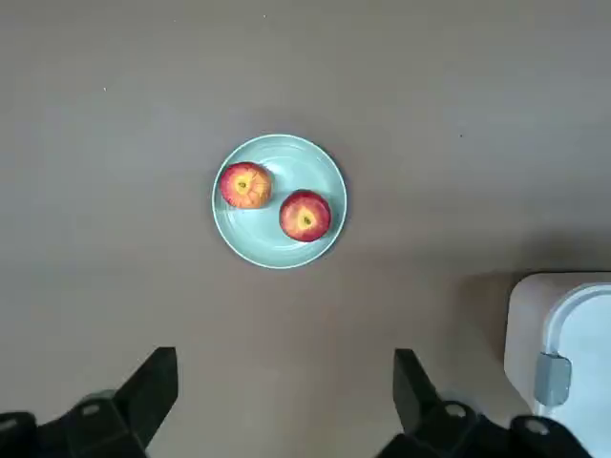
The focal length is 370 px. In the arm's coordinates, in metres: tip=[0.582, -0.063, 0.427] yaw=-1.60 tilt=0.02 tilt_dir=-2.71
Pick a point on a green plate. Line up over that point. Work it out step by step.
Green plate: pixel (298, 164)
Going straight down, the gripper lands at: (303, 234)
Offset right in the image ≈ -0.009 m
Offset up in the image ≈ 0.097 m
Image right, in the arm's axes = (cos(yaw), sin(yaw)) = (cos(-1.60), sin(-1.60)) = (-0.029, -1.000)
Image up, in the arm's axes = (-sin(yaw), cos(yaw)) = (1.000, -0.029)
Move = offset right · image right + offset up · image up = -0.009 · (-0.029, -1.000) + 0.097 · (1.000, -0.029) = (0.097, 0.006) m
Goal = tip + move = (0.582, -0.063) + (0.097, 0.006) = (0.679, -0.057) m
Length of the move = √(0.097² + 0.006²) = 0.097 m
Lined up before the move (within 0.02 m)? 0.097 ≥ 0.02, so no
